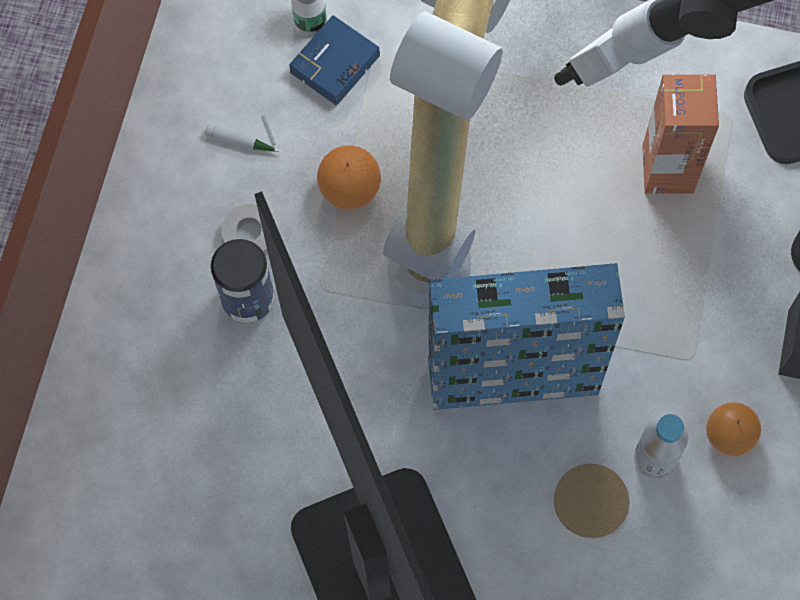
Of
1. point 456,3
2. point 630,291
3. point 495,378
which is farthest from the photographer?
point 630,291

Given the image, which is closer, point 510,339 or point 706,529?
point 510,339

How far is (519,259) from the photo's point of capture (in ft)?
7.176

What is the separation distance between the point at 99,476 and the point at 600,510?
59.7 centimetres

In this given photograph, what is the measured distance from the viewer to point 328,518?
2.074 meters

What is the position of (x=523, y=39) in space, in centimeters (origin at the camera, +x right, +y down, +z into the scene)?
(16.0, -33.8, 228.9)

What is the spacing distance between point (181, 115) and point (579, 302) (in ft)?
2.172

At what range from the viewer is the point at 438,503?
208.9cm

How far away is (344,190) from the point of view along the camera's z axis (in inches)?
84.73

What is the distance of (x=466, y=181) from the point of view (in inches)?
87.51

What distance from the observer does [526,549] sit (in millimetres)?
2069

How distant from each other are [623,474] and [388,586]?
32.6 cm

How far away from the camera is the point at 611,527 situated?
2.073 meters

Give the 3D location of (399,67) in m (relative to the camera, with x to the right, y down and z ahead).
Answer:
(0.000, -0.224, 1.699)

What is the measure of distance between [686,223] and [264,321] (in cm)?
53.9

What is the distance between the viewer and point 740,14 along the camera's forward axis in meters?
3.109

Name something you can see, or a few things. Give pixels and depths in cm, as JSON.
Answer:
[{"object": "bottle", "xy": [661, 446], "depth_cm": 199.1}, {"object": "coaster", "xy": [591, 500], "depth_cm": 208.3}]

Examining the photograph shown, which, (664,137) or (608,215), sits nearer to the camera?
(664,137)
